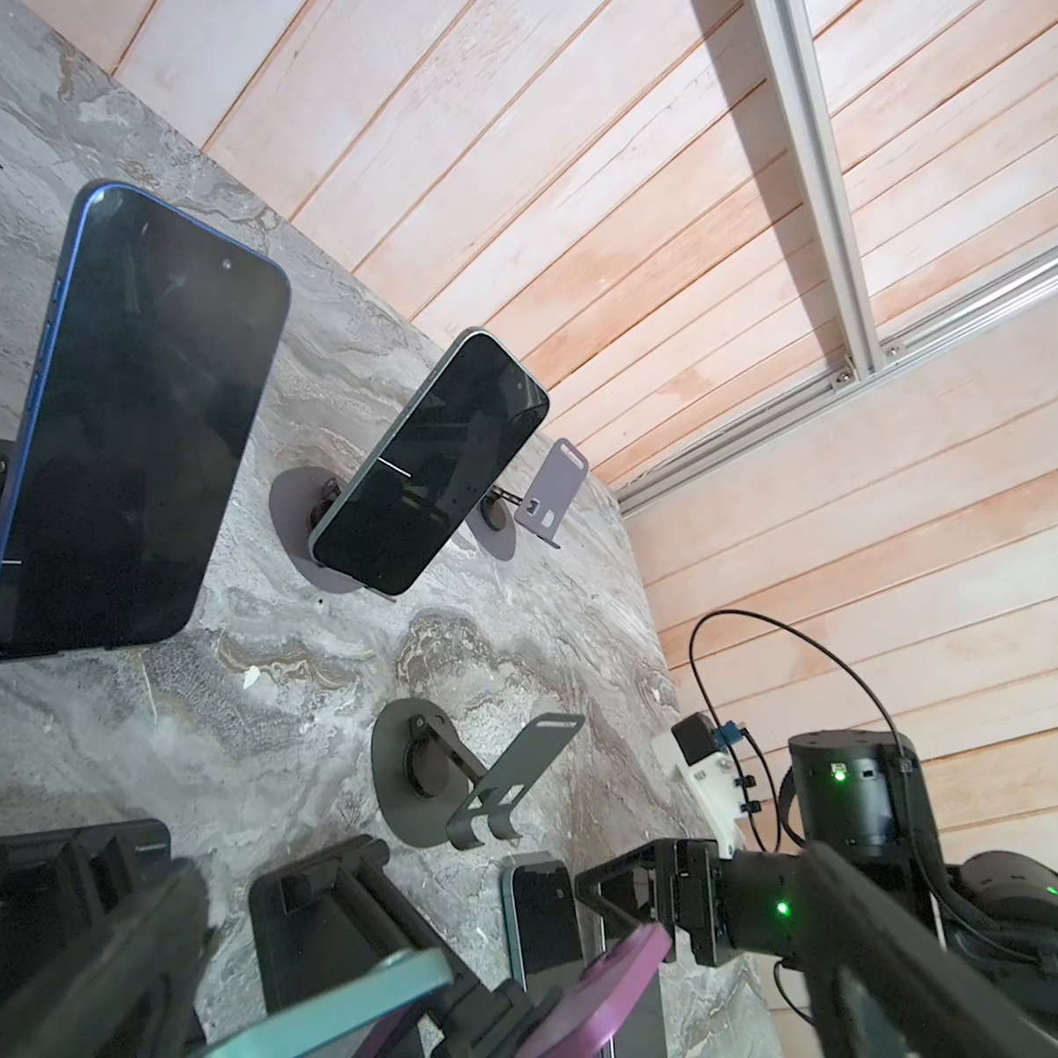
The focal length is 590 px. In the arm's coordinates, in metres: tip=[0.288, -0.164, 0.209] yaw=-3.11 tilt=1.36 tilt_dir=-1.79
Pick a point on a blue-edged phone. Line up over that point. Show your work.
Blue-edged phone: pixel (170, 302)
Going straight down, the gripper lands at: (20, 1013)
Error right in the image ≈ -0.081 m, ignoring height (the point only appears right of the landing spot because of the viewpoint)
Error up in the image ≈ 0.148 m
Image right, in the arm's axes = (cos(yaw), sin(yaw)) = (cos(-3.11), sin(-3.11)) = (-1.000, -0.032)
Image up, in the arm's axes = (-sin(yaw), cos(yaw)) = (0.032, -1.000)
Move = error right * image right + error up * image up = -0.081 * (-1.000, -0.032) + 0.148 * (0.032, -1.000) = (0.086, -0.145) m
Target = tip + move = (0.288, -0.164) + (0.086, -0.145) = (0.374, -0.309) m
Length of the move = sqrt(0.086^2 + (-0.145)^2) = 0.169 m
Lined up before moving (within 0.02 m)? 0.169 >= 0.02, so no
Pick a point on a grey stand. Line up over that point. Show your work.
Grey stand: pixel (435, 787)
Going straight down, the gripper lands at: (20, 1013)
Error right in the image ≈ 0.162 m
Error up in the image ≈ 0.118 m
Image right, in the arm's axes = (cos(yaw), sin(yaw)) = (cos(-3.11), sin(-3.11)) = (-1.000, -0.032)
Image up, in the arm's axes = (-sin(yaw), cos(yaw)) = (0.032, -1.000)
Move = error right * image right + error up * image up = 0.162 * (-1.000, -0.032) + 0.118 * (0.032, -1.000) = (-0.158, -0.123) m
Target = tip + move = (0.288, -0.164) + (-0.158, -0.123) = (0.130, -0.287) m
Length of the move = sqrt((-0.158)^2 + (-0.123)^2) = 0.200 m
Lined up before moving (within 0.02 m)? 0.200 >= 0.02, so no
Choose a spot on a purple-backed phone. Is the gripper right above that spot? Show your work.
Purple-backed phone: pixel (599, 1001)
Going straight down, the gripper lands at: (20, 1013)
Error right in the image ≈ 0.109 m
Error up in the image ≈ 0.003 m
Image right, in the arm's axes = (cos(yaw), sin(yaw)) = (cos(-3.11), sin(-3.11)) = (-1.000, -0.032)
Image up, in the arm's axes = (-sin(yaw), cos(yaw)) = (0.032, -1.000)
Move = error right * image right + error up * image up = 0.109 * (-1.000, -0.032) + 0.003 * (0.032, -1.000) = (-0.109, -0.006) m
Target = tip + move = (0.288, -0.164) + (-0.109, -0.006) = (0.179, -0.170) m
Length of the move = sqrt((-0.109)^2 + (-0.006)^2) = 0.109 m
Lined up (within 0.02 m)? 0.109 >= 0.02, so no
